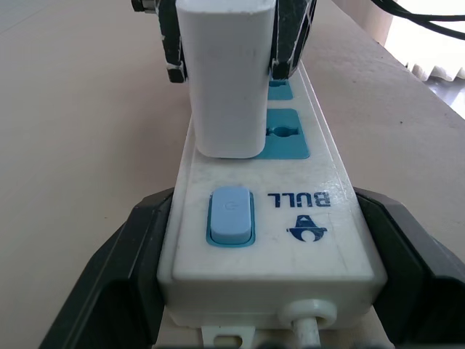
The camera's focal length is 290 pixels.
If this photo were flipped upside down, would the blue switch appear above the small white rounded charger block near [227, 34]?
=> Yes
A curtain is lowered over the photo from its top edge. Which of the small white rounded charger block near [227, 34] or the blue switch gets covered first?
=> The small white rounded charger block
